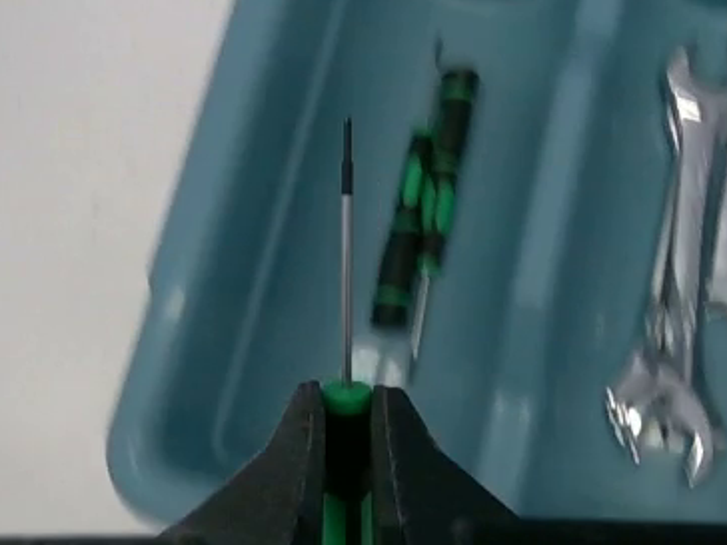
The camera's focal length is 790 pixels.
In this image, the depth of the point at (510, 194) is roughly 35.7 centimeters.
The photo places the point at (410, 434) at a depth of 11.5 centimeters.
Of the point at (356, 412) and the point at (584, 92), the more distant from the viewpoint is the point at (584, 92).
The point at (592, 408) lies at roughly 32.0 centimeters from the camera.
